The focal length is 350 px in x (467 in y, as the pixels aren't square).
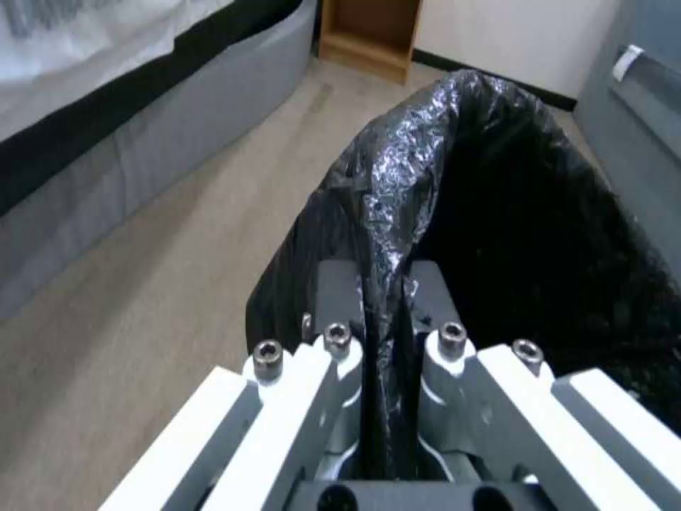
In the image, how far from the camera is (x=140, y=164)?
689mm

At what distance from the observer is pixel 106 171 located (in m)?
0.612

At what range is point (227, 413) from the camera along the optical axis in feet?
0.217

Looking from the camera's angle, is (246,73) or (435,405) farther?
(246,73)

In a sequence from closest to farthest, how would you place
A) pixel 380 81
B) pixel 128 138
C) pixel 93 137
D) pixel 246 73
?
pixel 93 137, pixel 128 138, pixel 246 73, pixel 380 81

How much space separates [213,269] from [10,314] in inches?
11.76

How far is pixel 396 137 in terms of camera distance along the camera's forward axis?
0.400 feet

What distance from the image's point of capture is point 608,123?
4.416ft

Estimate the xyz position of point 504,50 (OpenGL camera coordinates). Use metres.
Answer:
(0.770, 0.728, -1.640)

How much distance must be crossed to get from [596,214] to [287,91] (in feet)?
3.630

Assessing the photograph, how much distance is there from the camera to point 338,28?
5.209ft

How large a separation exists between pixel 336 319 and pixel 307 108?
1.175m

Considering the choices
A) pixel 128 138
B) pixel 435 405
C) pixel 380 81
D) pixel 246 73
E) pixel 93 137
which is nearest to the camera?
pixel 435 405

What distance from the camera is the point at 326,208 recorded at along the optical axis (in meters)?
0.130

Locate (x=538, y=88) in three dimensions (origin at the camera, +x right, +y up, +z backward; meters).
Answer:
(0.948, 0.603, -1.662)

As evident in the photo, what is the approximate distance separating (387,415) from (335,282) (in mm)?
31

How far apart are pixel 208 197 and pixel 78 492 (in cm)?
50.2

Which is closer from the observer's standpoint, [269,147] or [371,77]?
[269,147]

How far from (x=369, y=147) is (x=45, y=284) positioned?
0.668 meters

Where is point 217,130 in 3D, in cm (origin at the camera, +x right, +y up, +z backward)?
(-32.1, 24.1, -89.0)

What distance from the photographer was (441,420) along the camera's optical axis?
3.23 inches

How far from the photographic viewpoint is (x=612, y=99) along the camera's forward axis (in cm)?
134.3

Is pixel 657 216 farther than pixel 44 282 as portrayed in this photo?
Yes
